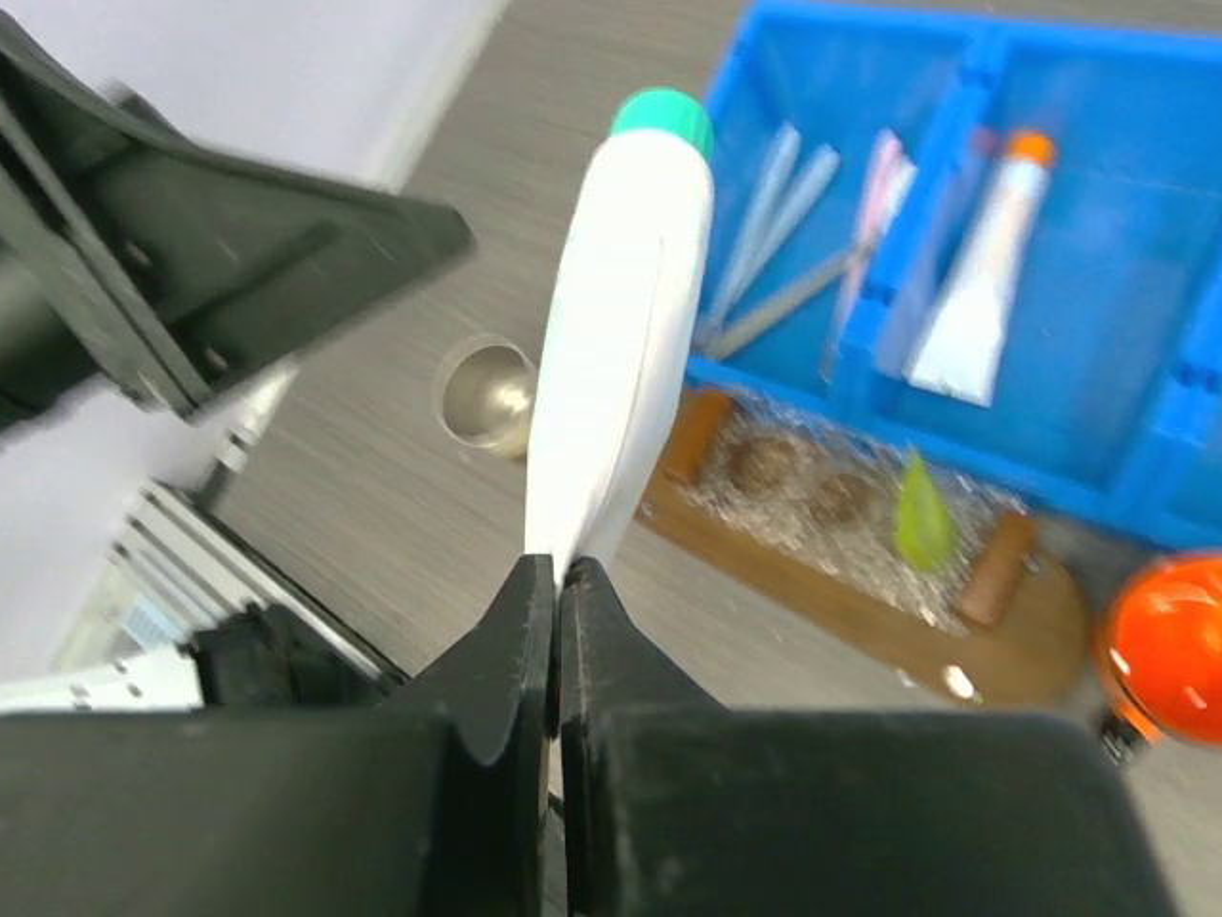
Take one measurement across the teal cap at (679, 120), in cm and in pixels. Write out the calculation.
Physical span ≈ 2.3 cm
Endpoints: (623, 106), (711, 129)
Span in the image = √((711 - 623)² + (129 - 106)²) = 91 px
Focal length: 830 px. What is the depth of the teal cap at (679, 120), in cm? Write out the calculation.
Depth = focal length · physical span / span in the image = 830 · 2.3 / 91 = 21.0 cm
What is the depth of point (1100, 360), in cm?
49.3
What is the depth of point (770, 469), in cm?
47.2
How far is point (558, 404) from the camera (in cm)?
15.5
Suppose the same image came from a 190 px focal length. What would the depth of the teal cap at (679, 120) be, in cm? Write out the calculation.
Depth = focal length · physical span / span in the image = 190 · 2.3 / 91 = 4.8 cm
